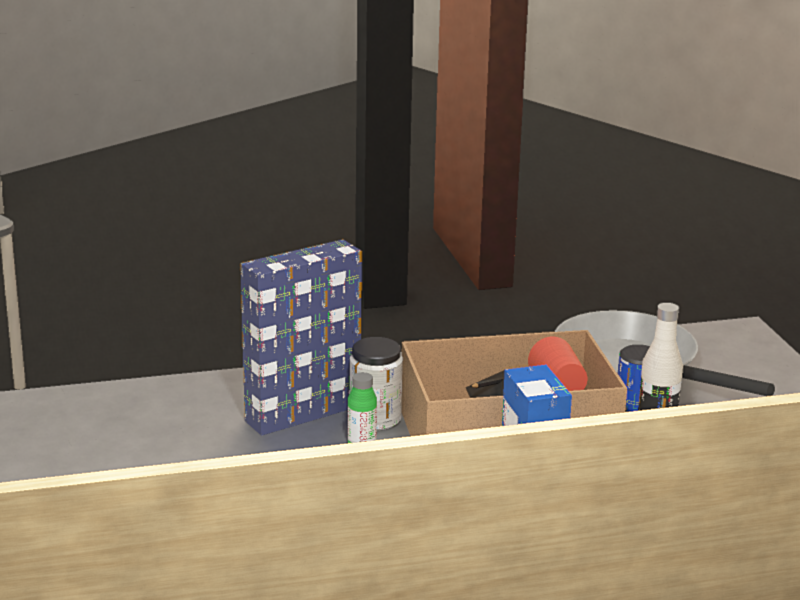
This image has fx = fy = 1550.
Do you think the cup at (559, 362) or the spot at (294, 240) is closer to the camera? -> The cup at (559, 362).
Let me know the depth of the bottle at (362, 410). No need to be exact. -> 2.3 meters.
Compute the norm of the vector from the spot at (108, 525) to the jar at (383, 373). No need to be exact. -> 0.8 meters.
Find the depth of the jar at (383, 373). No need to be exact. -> 2.4 meters.
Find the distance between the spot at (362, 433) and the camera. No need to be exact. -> 2.3 meters.
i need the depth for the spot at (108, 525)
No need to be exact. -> 1.6 meters.
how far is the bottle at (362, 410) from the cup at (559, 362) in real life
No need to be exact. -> 0.3 meters.
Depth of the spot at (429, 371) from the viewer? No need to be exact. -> 2.4 meters.
